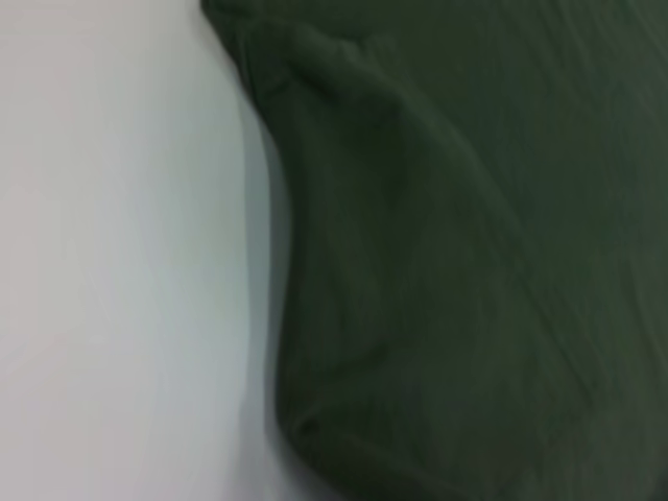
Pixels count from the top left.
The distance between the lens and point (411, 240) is 247mm.
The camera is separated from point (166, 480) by 170mm.
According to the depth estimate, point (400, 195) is 252mm from the camera.
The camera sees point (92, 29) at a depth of 208mm.
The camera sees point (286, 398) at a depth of 198mm.
